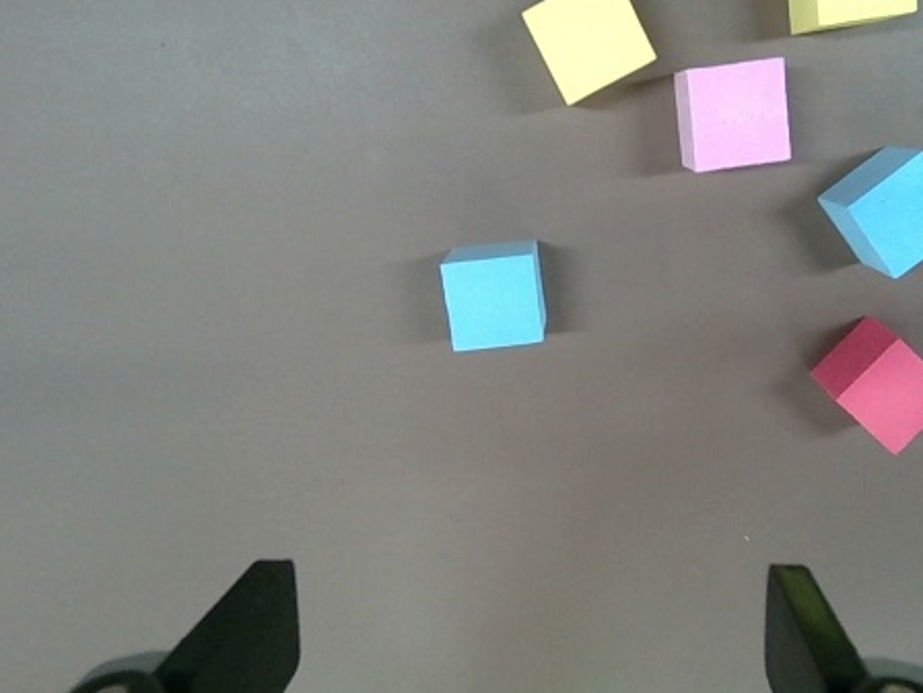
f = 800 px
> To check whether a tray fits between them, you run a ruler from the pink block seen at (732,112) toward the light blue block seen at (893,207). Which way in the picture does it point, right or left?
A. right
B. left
A. right
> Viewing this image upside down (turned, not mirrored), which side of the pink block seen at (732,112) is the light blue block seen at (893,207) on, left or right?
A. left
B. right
A. left
